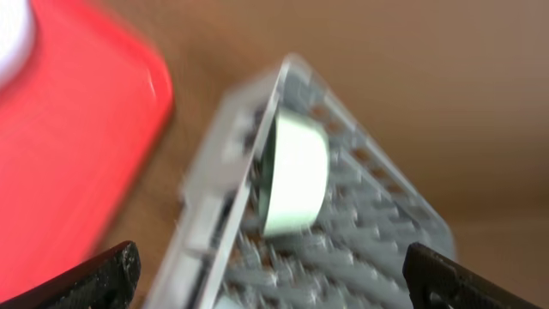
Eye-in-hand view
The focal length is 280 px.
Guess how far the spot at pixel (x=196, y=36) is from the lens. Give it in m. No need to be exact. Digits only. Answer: 0.31
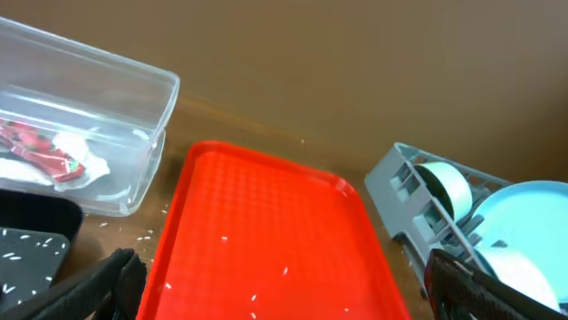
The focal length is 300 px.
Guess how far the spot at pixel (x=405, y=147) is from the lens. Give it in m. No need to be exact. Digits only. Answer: 0.56
